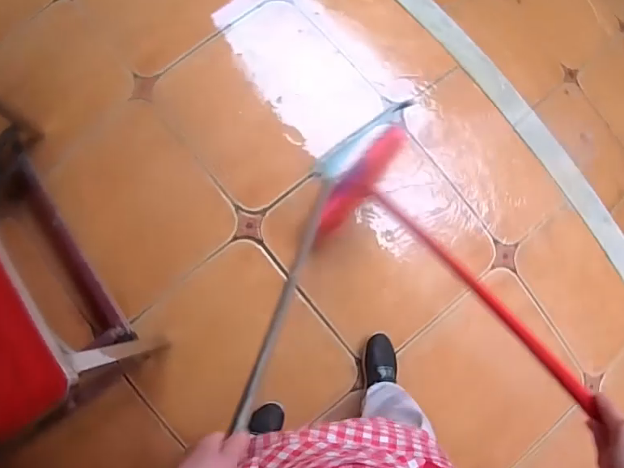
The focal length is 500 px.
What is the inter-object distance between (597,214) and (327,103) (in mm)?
857

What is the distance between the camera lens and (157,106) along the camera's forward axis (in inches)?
54.44

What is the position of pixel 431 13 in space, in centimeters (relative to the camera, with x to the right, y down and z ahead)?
(36.8, -68.6, 141.1)

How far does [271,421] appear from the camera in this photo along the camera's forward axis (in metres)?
1.188

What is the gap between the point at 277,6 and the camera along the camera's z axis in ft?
4.491

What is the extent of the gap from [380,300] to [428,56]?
720 millimetres

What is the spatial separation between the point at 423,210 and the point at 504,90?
1.491 ft

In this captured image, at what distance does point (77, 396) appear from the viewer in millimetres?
1095

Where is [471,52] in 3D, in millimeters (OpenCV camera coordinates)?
(476, -550, 1383)

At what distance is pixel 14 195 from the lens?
1.203m

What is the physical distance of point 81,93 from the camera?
1380 mm

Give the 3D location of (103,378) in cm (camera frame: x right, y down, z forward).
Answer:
(-53.3, 36.1, 115.8)

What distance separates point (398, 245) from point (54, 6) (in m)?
1.337

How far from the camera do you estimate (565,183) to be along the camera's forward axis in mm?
1331

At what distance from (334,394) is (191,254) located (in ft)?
1.735

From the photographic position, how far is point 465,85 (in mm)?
1352

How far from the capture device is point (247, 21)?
1.360 metres

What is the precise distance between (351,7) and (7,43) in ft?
3.791
